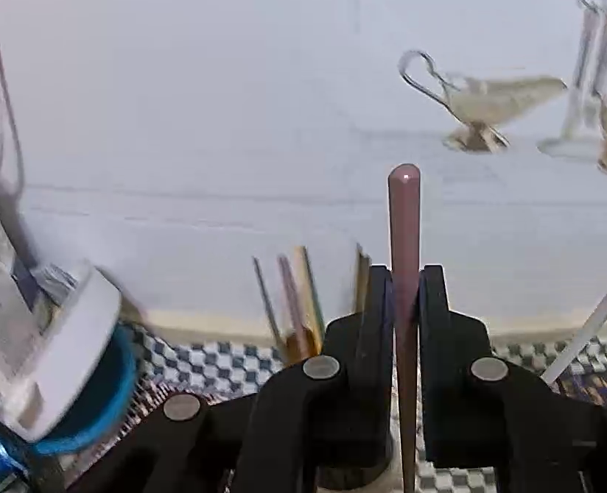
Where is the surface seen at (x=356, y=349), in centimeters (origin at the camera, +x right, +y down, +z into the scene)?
(1.0, 2.1, 9.2)

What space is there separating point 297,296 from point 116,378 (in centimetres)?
22.7

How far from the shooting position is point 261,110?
0.336 m

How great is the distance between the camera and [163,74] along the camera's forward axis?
32.6 centimetres

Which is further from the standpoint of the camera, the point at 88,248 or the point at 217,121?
the point at 88,248

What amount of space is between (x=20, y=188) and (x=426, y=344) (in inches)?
18.47

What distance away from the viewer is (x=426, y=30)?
0.282 m

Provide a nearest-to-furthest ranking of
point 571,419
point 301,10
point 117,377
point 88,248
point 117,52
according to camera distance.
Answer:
1. point 571,419
2. point 301,10
3. point 117,52
4. point 117,377
5. point 88,248

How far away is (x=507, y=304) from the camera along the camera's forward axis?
0.440m

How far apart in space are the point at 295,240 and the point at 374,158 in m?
0.108

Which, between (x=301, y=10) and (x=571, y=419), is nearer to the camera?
(x=571, y=419)

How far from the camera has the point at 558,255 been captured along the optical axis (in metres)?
0.394

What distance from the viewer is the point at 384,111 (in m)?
0.325

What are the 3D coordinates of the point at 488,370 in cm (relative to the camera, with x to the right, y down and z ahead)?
(3.3, 2.4, 7.7)

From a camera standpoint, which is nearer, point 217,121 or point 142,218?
point 217,121

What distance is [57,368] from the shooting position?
307 mm

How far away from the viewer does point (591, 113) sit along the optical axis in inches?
11.85

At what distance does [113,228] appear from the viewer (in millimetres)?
429

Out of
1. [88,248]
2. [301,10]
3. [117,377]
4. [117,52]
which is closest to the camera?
[301,10]

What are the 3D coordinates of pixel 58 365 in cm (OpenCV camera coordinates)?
(-19.4, 9.8, 30.8)

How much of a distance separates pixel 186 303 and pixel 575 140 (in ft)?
1.360

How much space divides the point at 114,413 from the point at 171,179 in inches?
8.85

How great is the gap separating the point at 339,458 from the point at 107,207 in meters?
0.400
